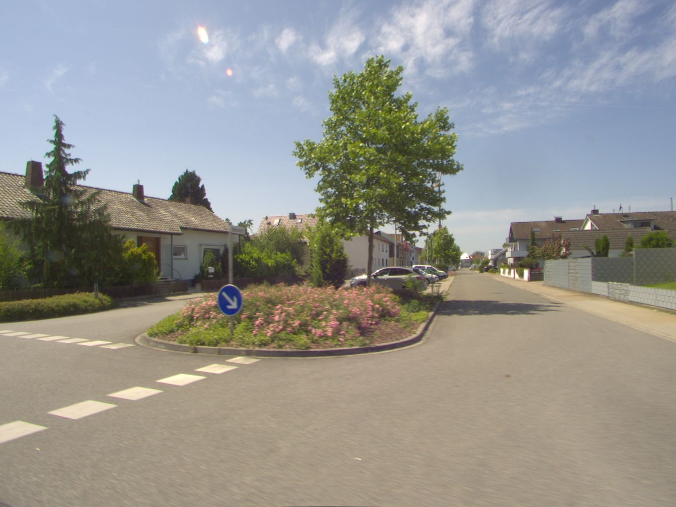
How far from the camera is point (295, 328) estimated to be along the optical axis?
8310mm

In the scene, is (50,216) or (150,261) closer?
(50,216)

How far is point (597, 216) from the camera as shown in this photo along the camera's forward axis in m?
51.9

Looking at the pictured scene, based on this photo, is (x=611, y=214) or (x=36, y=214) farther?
(x=611, y=214)

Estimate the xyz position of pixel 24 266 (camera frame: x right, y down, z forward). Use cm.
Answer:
(-1362, 54, 1761)

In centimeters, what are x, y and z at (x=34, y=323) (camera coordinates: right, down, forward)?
(-922, 205, 1228)

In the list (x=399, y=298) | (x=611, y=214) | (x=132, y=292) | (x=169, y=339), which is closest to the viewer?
(x=169, y=339)

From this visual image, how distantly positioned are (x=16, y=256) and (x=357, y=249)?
183 feet

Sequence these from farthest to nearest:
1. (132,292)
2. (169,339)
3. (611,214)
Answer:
(611,214) > (132,292) > (169,339)

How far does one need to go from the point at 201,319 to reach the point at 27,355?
329 cm

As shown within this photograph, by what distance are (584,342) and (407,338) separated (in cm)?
385

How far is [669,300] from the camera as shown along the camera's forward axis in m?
14.3

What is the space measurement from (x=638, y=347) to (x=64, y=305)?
16974 mm

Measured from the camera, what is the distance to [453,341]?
9299 mm

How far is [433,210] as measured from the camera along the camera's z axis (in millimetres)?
19293

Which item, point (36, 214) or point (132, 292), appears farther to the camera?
point (132, 292)

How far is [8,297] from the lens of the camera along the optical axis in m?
15.9

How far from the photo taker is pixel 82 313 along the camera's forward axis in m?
15.1

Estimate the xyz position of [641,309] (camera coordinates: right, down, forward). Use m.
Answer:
(11.13, 2.00, 15.56)

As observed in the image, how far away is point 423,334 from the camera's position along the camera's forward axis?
995cm

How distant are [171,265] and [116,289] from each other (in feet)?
26.4

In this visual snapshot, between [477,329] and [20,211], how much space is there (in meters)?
21.3

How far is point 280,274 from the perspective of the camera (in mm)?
36319
